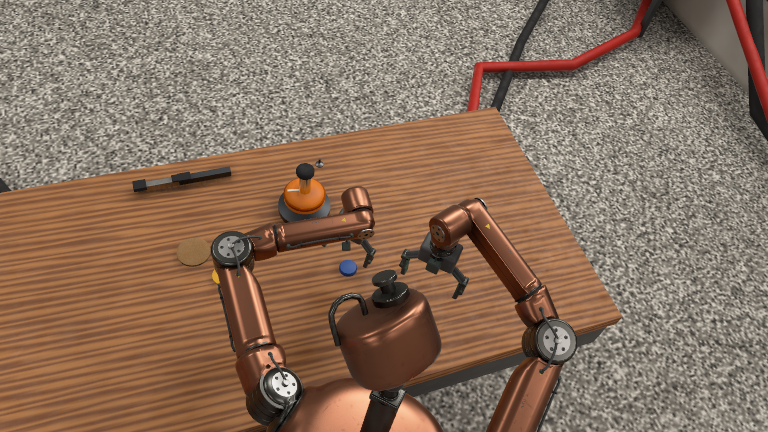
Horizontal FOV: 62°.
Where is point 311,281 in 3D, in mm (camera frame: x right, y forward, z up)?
(-221, 1947, -200)

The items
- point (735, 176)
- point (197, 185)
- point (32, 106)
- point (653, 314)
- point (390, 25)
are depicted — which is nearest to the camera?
point (197, 185)

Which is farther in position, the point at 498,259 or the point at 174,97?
the point at 174,97

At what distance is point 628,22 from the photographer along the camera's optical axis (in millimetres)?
4400

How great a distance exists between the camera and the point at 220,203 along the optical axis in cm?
207.8

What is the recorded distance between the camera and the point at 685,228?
3.365 m

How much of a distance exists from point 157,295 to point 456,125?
1.228 m

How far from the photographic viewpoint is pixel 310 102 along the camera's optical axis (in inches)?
141.34

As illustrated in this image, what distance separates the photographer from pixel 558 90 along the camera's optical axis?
3897 millimetres

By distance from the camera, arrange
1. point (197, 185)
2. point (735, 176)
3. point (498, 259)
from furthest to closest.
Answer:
1. point (735, 176)
2. point (197, 185)
3. point (498, 259)

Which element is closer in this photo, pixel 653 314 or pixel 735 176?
pixel 653 314

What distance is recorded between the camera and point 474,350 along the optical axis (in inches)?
73.81

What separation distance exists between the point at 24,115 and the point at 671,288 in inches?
133.23

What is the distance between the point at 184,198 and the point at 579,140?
7.900 feet

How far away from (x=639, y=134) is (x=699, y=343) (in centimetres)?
132.9

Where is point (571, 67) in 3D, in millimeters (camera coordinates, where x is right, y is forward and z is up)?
(1155, 3933, 915)

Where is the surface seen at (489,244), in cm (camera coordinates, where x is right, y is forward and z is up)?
(24.3, 146.7, -6.6)

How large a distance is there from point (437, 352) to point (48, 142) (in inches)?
114.73

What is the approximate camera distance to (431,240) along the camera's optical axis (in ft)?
5.028

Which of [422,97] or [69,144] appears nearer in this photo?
[69,144]

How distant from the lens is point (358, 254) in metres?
2.024

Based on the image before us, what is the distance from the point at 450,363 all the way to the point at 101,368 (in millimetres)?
960

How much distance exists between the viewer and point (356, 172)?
2.221 m
